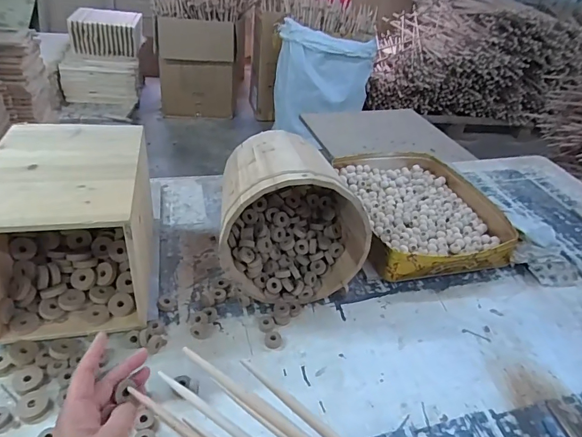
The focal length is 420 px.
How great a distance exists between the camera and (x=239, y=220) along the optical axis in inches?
27.18

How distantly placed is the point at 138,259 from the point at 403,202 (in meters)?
0.568

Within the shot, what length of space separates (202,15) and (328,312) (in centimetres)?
201.4

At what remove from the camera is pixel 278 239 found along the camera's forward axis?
0.685 metres

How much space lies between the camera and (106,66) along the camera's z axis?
226.2 cm

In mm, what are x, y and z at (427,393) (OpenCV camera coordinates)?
(190, 241, 577)

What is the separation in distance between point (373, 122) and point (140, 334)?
1.333 m

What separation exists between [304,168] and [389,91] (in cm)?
207.5

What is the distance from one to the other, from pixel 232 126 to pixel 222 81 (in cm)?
25.8

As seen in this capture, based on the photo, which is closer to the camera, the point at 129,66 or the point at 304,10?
the point at 304,10

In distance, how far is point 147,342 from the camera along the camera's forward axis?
583 mm

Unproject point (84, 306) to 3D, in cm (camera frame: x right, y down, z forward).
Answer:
(-30.1, 12.8, 61.0)

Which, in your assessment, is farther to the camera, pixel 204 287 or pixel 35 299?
pixel 204 287

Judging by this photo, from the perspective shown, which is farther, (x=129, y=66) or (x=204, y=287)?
(x=129, y=66)

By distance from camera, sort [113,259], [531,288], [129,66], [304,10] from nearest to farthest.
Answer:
[113,259]
[531,288]
[304,10]
[129,66]

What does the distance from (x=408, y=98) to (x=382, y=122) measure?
3.182 ft

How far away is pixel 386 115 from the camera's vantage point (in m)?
1.661

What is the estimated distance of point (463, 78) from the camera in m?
2.424

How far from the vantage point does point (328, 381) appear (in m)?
0.579

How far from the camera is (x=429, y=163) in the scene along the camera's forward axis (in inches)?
38.90

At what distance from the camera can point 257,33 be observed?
2.330 meters

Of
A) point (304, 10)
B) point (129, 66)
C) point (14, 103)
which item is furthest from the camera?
point (129, 66)

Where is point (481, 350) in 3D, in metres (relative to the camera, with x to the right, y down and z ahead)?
(0.292, 0.203, 0.640)
